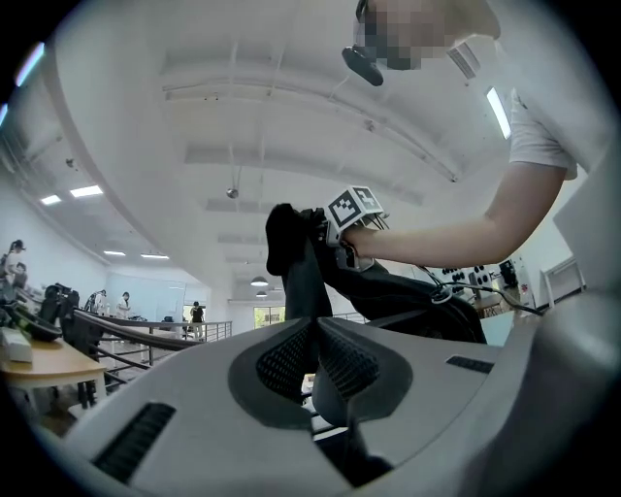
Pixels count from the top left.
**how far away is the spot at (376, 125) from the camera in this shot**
1.74 meters.

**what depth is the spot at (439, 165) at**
2.27 meters.

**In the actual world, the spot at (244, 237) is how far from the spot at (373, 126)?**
4.48 meters.

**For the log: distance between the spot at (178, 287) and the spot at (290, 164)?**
5.83 meters.

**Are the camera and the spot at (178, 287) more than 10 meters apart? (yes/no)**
No.

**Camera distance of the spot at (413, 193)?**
3.41 meters.

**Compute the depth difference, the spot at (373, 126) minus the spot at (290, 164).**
-0.70 meters.

